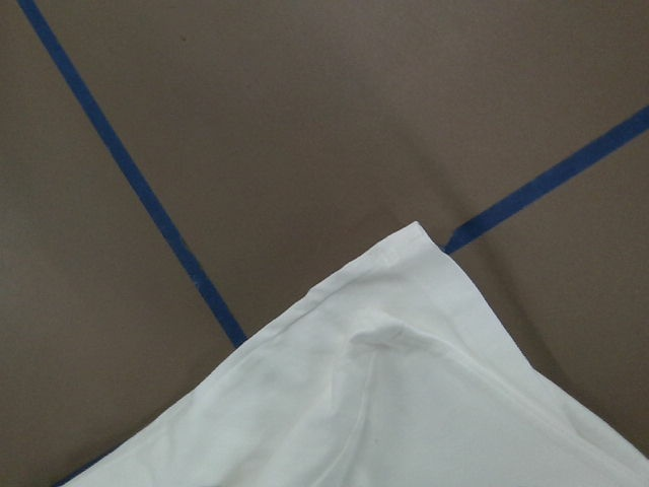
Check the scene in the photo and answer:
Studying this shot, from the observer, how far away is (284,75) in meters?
0.26

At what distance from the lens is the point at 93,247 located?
29.0 cm

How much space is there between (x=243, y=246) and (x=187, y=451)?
128mm

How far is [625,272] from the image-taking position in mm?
232

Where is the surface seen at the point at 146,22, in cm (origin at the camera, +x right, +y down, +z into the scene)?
(-10.7, -13.1, 28.0)

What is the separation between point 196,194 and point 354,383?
5.54 inches

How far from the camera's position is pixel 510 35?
0.771 ft

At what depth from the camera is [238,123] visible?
10.56 inches

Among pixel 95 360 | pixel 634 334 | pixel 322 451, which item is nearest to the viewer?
pixel 634 334

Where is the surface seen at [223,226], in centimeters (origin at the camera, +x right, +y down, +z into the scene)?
(-5.9, -0.9, 27.2)

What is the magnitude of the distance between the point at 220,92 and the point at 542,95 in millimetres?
173

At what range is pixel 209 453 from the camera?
276 millimetres

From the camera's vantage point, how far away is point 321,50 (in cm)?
25.9

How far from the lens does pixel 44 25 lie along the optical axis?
29.4 centimetres

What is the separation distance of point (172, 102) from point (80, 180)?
0.08 m

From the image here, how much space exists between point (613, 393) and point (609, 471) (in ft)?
0.13

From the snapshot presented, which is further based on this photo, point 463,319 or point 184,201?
point 184,201

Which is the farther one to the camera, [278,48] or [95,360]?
[95,360]

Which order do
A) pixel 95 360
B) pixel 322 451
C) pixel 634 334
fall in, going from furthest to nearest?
1. pixel 95 360
2. pixel 322 451
3. pixel 634 334

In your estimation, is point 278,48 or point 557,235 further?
point 278,48

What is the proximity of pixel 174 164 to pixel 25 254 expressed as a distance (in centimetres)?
11.8

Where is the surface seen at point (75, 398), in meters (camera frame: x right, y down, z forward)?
(-0.158, 0.099, 0.295)

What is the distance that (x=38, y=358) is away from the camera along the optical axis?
300 millimetres
